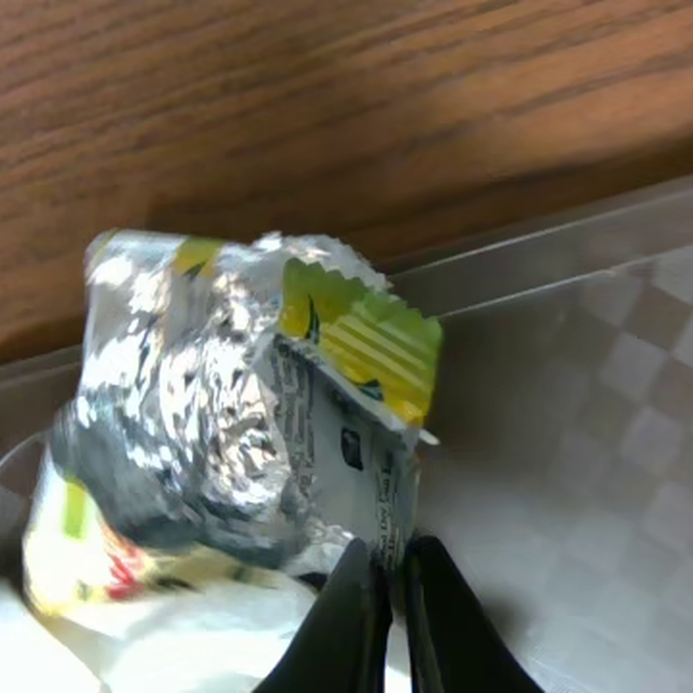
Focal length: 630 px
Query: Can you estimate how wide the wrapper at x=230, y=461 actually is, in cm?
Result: 6.3 centimetres
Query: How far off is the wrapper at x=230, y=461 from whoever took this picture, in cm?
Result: 9.1 centimetres
